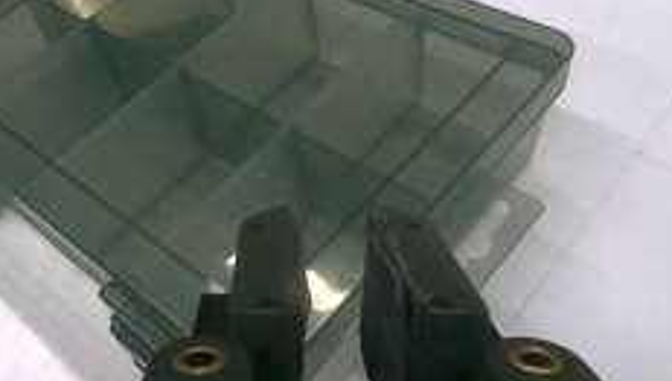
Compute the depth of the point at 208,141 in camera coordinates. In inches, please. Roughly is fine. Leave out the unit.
9
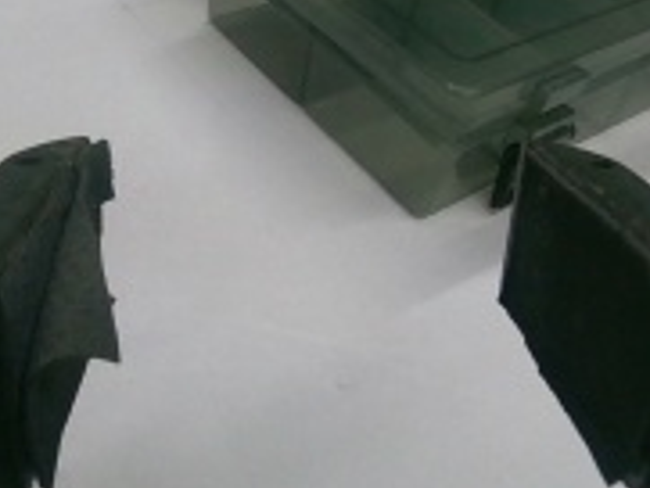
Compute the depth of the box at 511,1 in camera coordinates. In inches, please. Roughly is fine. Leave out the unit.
12
